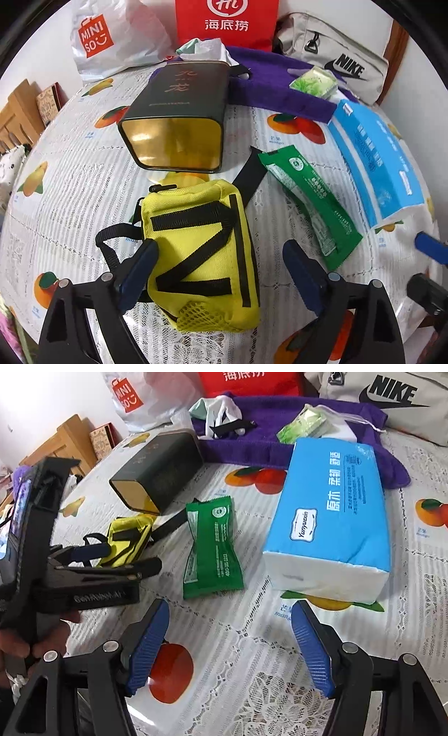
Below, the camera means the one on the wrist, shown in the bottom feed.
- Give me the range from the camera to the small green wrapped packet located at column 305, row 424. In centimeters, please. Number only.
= 23.8
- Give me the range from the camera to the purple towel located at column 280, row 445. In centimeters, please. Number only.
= 23.9
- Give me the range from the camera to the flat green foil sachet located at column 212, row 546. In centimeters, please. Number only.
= 21.5
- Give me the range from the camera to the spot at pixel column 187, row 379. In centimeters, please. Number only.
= 41.5
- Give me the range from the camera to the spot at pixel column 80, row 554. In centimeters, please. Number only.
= 20.7
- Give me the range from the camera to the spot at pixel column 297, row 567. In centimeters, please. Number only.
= 14.0
